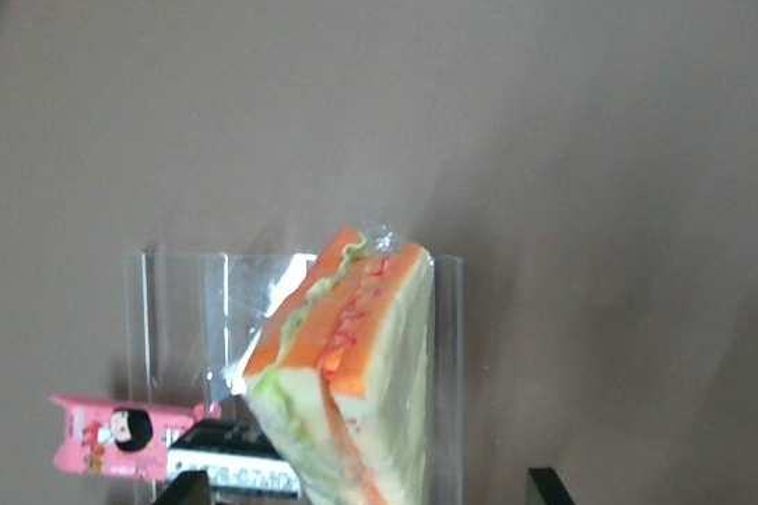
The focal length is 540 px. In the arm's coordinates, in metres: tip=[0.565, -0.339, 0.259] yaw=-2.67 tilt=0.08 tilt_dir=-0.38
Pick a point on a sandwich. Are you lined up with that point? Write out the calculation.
Sandwich: pixel (334, 371)
Going straight down, the gripper lands at: (384, 436)
Offset right in the image ~ -0.014 m
Offset up in the image ~ 0.026 m
Image right, in the arm's axes = (cos(yaw), sin(yaw)) = (cos(-2.67), sin(-2.67)) = (-0.891, -0.454)
Image up, in the arm's axes = (-sin(yaw), cos(yaw)) = (0.454, -0.891)
Move = offset right * image right + offset up * image up = -0.014 * (-0.891, -0.454) + 0.026 * (0.454, -0.891) = (0.024, -0.017) m
Goal = tip + move = (0.565, -0.339) + (0.024, -0.017) = (0.589, -0.356) m
Length of the move = sqrt(0.024**2 + (-0.017)**2) = 0.029 m
Lined up (within 0.02 m)? 0.029 >= 0.02, so no
